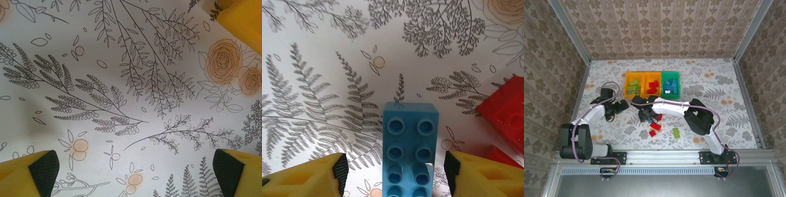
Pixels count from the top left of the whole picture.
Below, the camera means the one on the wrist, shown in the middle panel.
<question>To get my fingers lined up with the blue brick at pixel (x=410, y=147), which way and how far do I move sideways, in millimetres?</question>
<answer>With respect to the gripper tips, the lateral displacement of the blue brick at pixel (x=410, y=147) is 8 millimetres right.</answer>
